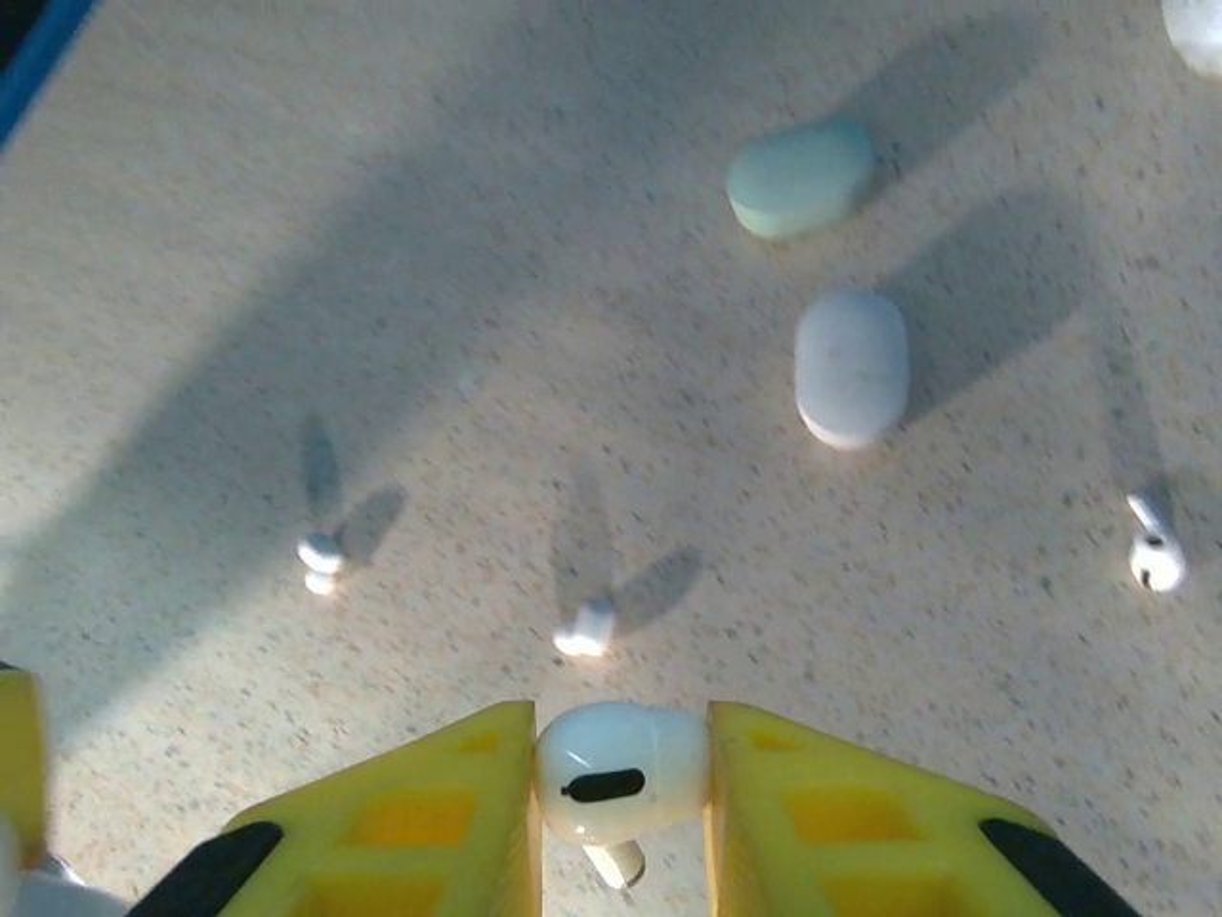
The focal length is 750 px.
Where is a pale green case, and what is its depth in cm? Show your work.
Position in the image: (804, 176)
Edge pixels: (730, 198), (876, 160)
Size in pixels = √((876 − 730)² + (198 − 160)²) = 151 px
Physical size ≈ 5.9 cm
Depth = focal length × physical size ÷ size in pixels = 750 × 5.9 ÷ 151 = 29.3 cm
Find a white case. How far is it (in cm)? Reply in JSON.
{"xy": [852, 369], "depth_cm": 27.2}
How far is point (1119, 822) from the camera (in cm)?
23.1
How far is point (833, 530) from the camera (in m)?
0.284
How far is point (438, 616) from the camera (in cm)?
32.4
